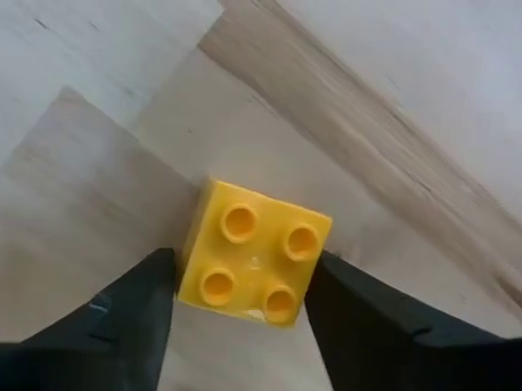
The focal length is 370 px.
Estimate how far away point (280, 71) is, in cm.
10.3
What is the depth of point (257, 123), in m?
0.104
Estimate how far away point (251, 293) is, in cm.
9.0
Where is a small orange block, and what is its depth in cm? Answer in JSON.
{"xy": [253, 245], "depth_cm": 8.9}
